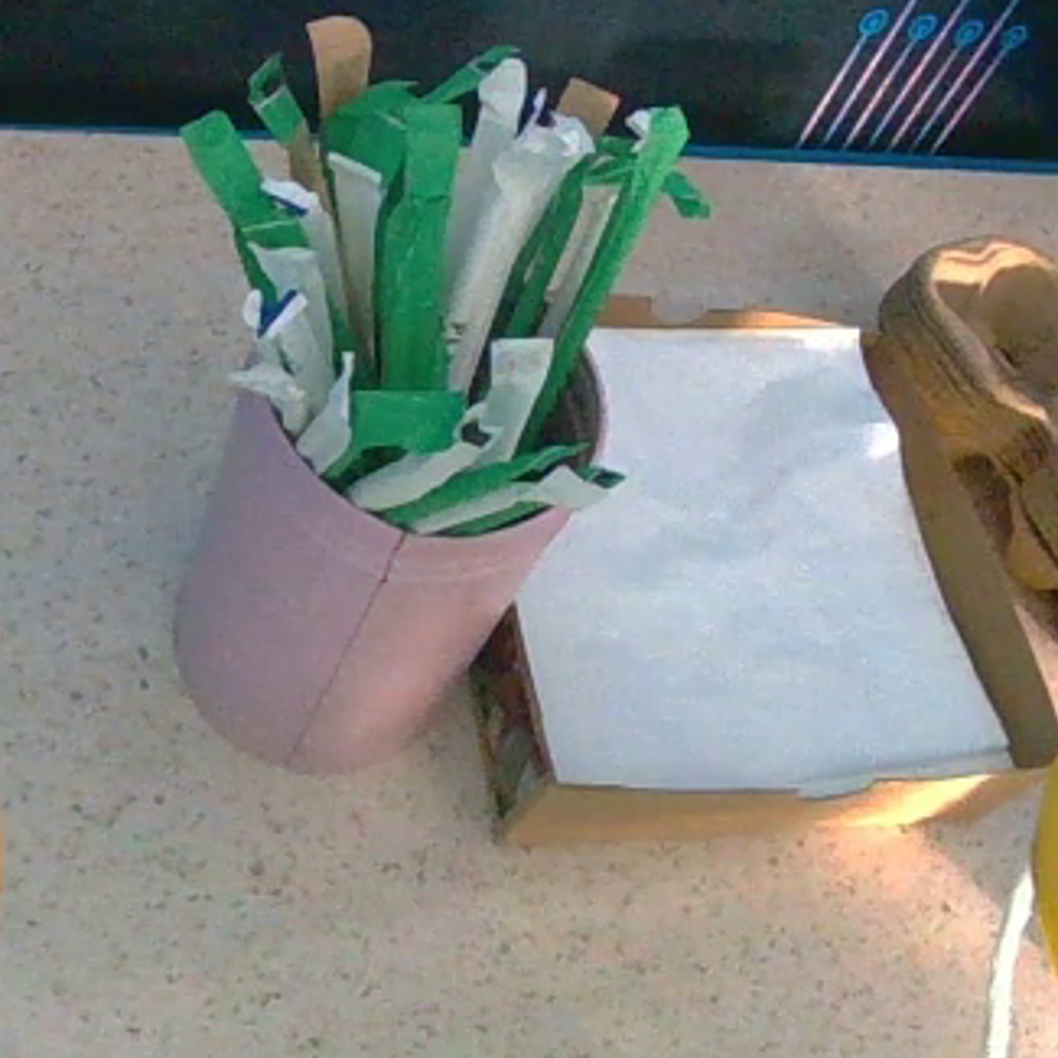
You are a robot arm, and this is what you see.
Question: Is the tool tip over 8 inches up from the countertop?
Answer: Yes.

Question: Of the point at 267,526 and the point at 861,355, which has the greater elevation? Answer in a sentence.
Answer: It's the point at 267,526.

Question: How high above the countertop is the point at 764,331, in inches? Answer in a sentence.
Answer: It's 2.1 inches up.

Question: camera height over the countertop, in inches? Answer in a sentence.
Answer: It's 16.5 inches up.

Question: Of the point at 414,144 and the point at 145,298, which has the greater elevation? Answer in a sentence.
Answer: The point at 414,144 is higher.

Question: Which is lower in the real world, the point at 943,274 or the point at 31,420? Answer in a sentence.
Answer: It's the point at 31,420.

